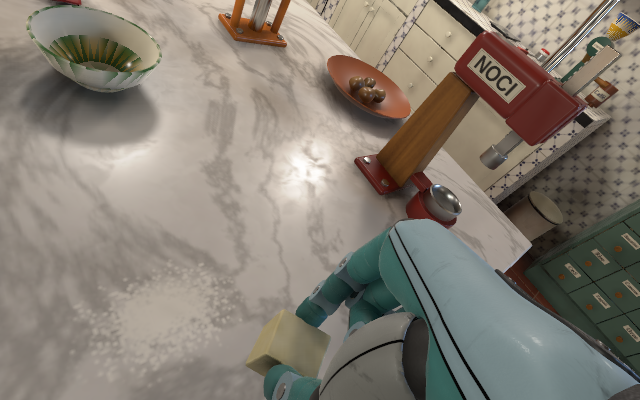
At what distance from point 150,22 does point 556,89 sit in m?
0.56

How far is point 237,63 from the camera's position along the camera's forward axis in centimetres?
55.9

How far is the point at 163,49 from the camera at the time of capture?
1.609 ft

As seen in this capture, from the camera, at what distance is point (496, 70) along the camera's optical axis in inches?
15.22

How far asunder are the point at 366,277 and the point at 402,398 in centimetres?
7.6

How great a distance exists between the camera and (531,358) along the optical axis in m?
0.07

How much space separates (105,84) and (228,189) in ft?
0.56

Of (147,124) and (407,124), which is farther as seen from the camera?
(407,124)

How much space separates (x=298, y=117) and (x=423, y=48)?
1.81 m

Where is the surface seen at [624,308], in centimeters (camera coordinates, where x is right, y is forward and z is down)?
(163.5, 178.5, 58.2)

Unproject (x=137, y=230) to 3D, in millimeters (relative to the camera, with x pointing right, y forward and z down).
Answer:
(-167, 303, 28)

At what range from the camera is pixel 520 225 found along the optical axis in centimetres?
209.7

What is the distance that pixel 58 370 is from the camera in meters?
0.22

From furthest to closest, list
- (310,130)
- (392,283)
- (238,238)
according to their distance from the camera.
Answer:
(310,130) > (238,238) > (392,283)

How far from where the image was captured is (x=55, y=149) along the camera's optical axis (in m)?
0.32

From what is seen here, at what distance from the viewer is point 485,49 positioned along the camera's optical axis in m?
0.39

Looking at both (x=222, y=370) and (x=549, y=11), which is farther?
(x=549, y=11)

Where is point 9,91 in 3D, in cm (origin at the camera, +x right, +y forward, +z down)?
(-31.1, 33.3, -10.9)

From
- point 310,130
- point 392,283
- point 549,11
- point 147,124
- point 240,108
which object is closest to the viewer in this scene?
point 392,283

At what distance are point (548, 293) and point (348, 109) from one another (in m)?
2.12

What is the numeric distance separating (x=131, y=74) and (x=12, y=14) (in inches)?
7.69

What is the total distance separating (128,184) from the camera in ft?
1.08

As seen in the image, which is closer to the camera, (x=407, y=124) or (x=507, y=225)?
(x=407, y=124)
